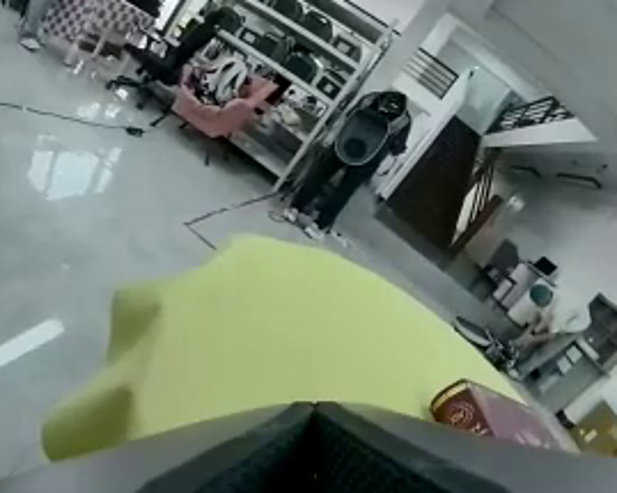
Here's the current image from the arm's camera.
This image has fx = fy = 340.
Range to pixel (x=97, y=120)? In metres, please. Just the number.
2.061
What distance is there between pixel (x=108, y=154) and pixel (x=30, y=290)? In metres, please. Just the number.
1.199
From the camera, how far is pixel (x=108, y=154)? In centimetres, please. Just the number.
180.9
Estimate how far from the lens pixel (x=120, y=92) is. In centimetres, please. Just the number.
275.3
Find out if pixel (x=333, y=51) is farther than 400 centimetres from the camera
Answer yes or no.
no
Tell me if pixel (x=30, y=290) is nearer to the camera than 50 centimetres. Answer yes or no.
no
